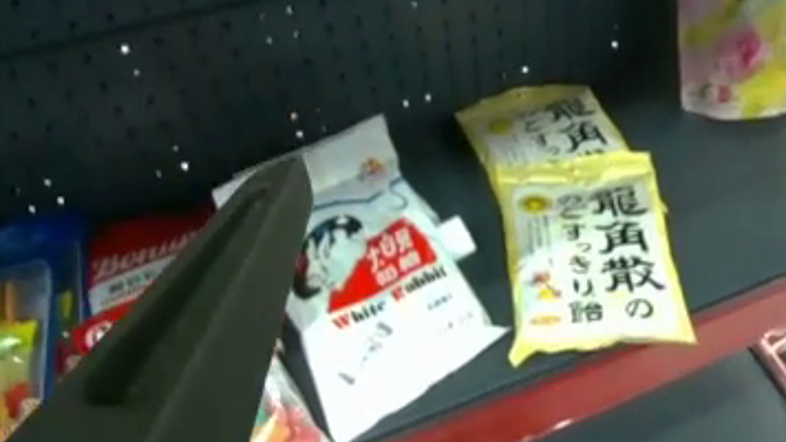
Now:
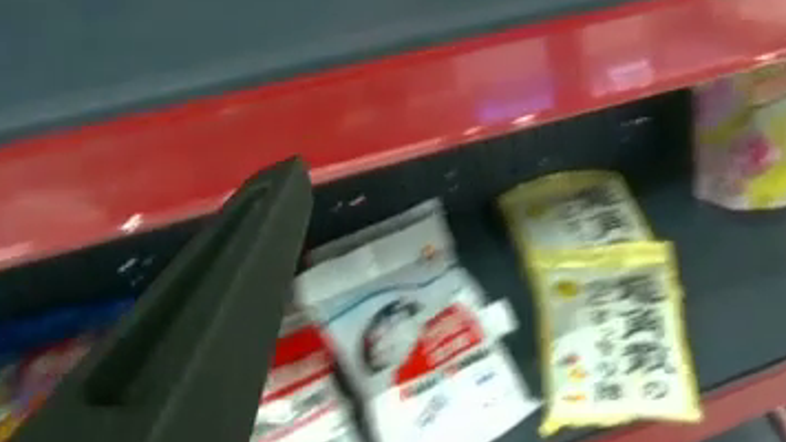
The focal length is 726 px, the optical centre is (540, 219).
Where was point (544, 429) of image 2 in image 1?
[513, 356]
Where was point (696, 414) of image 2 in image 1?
[689, 335]
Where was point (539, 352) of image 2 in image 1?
[505, 272]
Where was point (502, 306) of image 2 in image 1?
[457, 224]
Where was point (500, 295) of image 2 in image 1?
[454, 214]
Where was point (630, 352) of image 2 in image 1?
[611, 268]
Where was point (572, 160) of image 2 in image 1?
[539, 72]
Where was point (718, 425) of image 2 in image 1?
[713, 352]
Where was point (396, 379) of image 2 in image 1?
[333, 304]
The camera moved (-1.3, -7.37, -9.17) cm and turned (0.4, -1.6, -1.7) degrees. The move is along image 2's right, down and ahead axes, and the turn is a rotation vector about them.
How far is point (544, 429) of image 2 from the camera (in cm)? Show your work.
Same point in image 1: (513, 356)
Lens distortion: small
Without the rotation = (513, 356) rotated by (-0.4, 1.6, 1.7) degrees = (529, 361)
Disparity in y = 361 − 429 = -68 px
Pixels from centre = 361 − 219 = 142 px
Depth = (focal length × move down − pixels from centre × move ahead) / disparity = (726 × (-7.37) − 142 × (-9.17)) / (-68) = (-5350.62 − (-1302.14)) / (-68) = -4048.48 / (-68) = 59.5 cm
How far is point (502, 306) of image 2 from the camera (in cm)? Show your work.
Same point in image 1: (457, 224)
Lens distortion: small
Without the rotation = (457, 224) rotated by (-0.4, 1.6, 1.7) degrees = (477, 227)
Disparity in y = 227 − 306 = -79 px
Pixels from centre = 227 − 219 = 8 px
Depth = (focal length × move down − pixels from centre × move ahead) / disparity = (726 × (-7.37) − 8 × (-9.17)) / (-79) = (-5350.62 − (-73.36)) / (-79) = -5277.26 / (-79) = 66.8 cm
